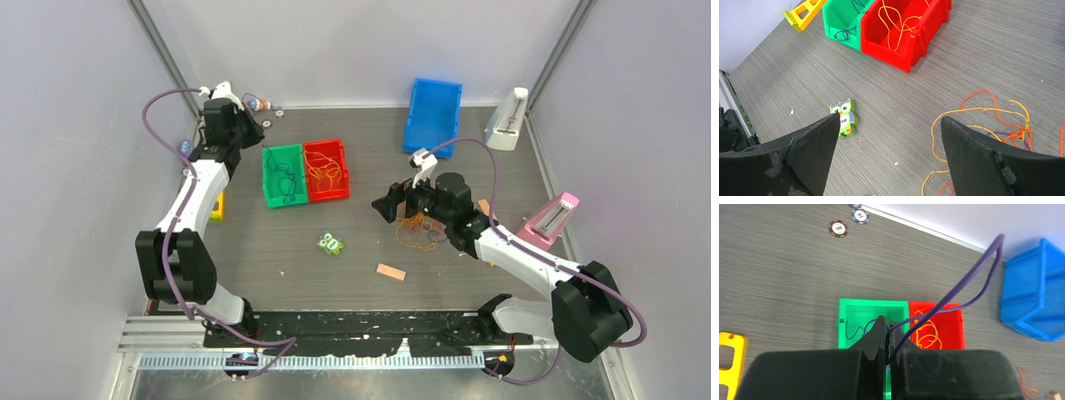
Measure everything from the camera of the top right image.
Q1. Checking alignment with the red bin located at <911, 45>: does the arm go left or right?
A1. Right

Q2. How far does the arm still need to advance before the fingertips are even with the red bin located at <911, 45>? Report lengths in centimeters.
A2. Roughly 16.8 centimeters

